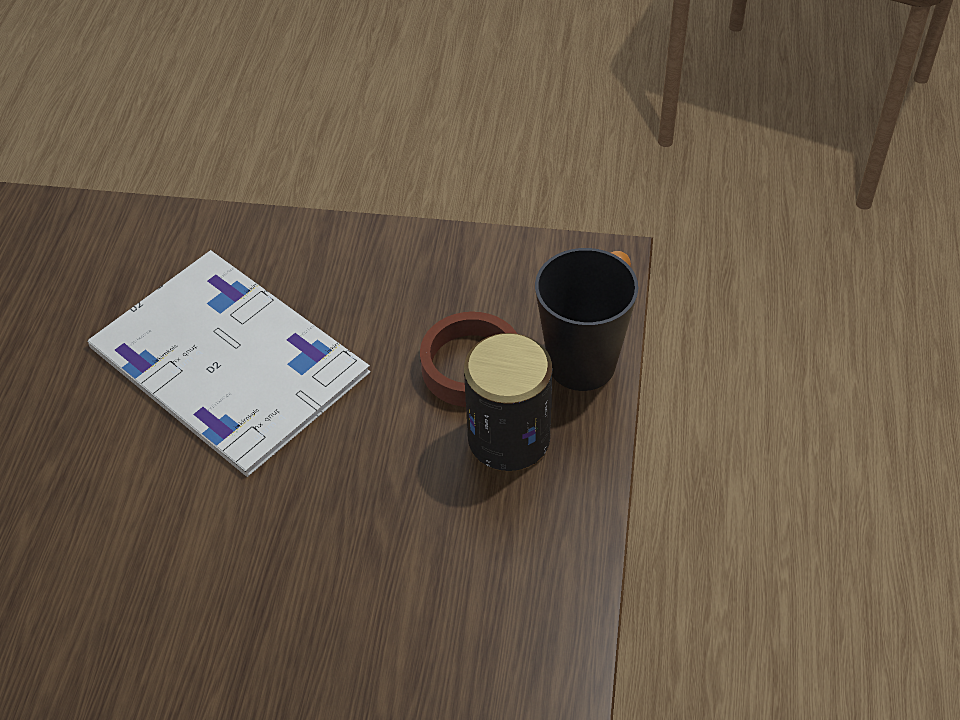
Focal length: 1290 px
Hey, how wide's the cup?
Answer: about 7.7 centimetres
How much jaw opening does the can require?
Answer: about 7.0 centimetres
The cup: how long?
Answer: about 13.1 centimetres
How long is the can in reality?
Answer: about 12.4 centimetres
